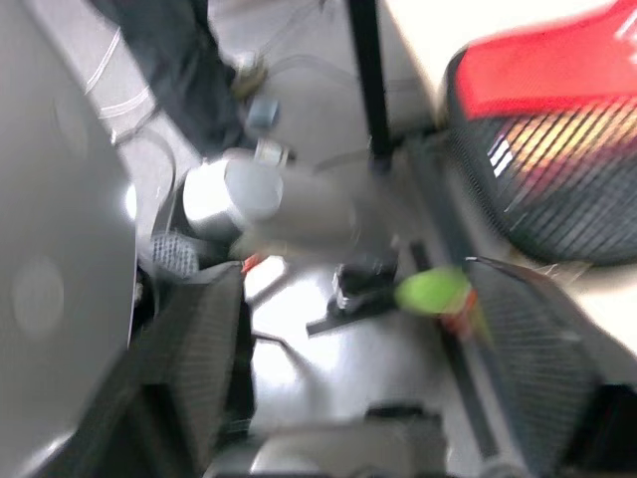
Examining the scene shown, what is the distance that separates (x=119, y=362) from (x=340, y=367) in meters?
0.90

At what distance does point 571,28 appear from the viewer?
19.3cm

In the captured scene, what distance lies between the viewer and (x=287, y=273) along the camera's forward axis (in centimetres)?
101.5

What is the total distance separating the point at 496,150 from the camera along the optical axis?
181 mm

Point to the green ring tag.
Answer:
(433, 292)

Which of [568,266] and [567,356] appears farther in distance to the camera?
[568,266]

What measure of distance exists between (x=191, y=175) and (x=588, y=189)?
296mm

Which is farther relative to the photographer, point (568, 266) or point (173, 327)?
point (568, 266)

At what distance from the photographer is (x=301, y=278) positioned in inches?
39.42

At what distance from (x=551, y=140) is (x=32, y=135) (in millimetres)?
213

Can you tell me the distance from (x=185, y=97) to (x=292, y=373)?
26.28 inches

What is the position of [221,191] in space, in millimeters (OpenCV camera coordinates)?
(-75, -39, 320)

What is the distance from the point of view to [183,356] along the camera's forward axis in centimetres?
6.7

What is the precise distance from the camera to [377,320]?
3.058 feet

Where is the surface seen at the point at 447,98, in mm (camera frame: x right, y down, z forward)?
(71, -75, 206)

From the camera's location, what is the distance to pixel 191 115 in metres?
0.87

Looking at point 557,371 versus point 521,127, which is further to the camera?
point 521,127

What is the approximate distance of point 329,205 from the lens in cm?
41.8
